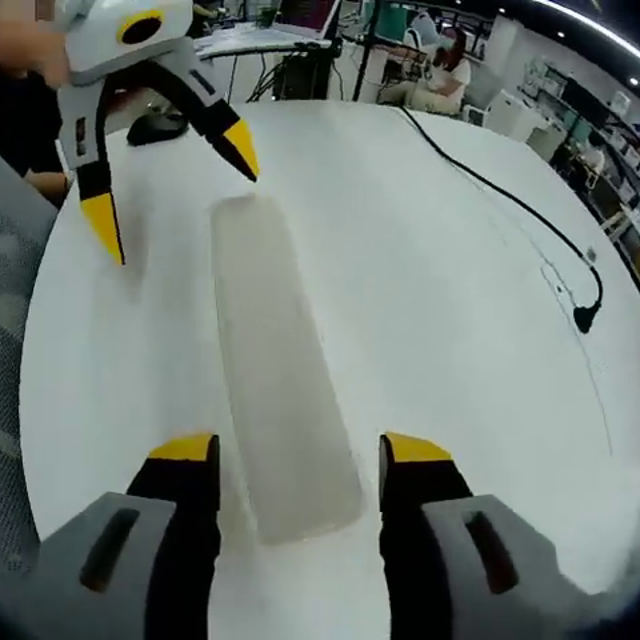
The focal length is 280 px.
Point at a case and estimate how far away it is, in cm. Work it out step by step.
Position in the image: (276, 378)
Endpoints: (225, 379), (323, 355)
Size in pixels = √((323 − 225)² + (379 − 355)²) = 101 px
True size ≈ 6.6 cm
Distance from the camera = focal length × true size ÷ size in pixels = 280 × 6.6 ÷ 101 = 18.3 cm
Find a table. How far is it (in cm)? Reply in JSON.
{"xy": [452, 307], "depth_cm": 21.5}
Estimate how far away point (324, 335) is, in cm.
19.5
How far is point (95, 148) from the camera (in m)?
0.12
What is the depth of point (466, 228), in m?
0.27
